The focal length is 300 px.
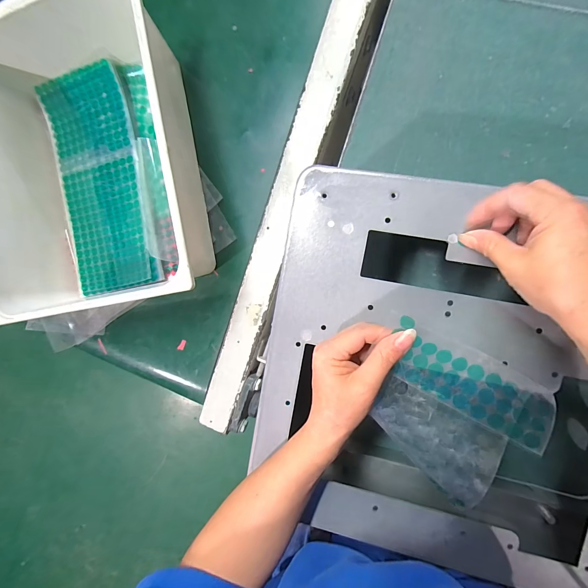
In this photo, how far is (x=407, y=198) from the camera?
10.65 inches

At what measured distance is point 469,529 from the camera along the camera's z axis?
27.9 cm

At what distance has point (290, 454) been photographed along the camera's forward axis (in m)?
0.254

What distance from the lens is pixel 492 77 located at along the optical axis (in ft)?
1.211

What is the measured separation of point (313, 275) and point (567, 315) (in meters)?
0.183

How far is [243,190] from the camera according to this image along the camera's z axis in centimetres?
42.4

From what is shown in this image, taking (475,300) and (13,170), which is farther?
(13,170)

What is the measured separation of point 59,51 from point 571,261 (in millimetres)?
595

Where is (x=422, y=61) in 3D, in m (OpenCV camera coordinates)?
(0.159, -0.287, 0.376)

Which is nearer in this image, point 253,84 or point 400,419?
point 400,419

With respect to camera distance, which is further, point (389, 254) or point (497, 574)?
point (389, 254)

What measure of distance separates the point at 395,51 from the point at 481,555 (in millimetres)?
553

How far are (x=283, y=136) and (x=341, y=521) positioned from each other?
1.473 feet

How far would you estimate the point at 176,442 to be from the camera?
135.1cm

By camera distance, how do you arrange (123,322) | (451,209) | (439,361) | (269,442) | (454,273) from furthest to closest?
(123,322), (454,273), (269,442), (451,209), (439,361)

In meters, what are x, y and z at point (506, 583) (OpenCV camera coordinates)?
(0.190, 0.259, 0.273)

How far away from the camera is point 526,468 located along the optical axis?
15.63 inches

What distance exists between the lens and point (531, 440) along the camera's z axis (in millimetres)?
219

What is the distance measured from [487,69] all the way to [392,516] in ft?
1.669

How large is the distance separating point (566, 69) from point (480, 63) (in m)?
0.094

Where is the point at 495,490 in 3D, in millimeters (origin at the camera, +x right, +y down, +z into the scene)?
(261, 255, 395)

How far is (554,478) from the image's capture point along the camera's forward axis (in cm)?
38.0

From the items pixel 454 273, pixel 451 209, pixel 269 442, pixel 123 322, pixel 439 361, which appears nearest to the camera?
pixel 439 361
